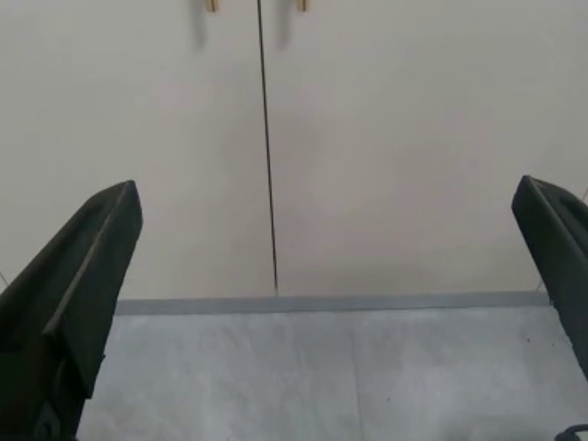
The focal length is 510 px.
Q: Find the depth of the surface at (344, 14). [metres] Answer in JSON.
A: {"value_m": 0.459}
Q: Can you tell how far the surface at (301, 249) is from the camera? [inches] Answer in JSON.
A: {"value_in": 26.7}
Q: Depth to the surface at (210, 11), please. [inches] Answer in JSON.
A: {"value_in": 17.7}
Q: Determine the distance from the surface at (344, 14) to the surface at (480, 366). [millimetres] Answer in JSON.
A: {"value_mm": 589}
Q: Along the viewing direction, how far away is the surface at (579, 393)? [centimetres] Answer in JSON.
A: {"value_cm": 76.6}
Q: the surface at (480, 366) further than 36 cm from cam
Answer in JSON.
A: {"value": true}
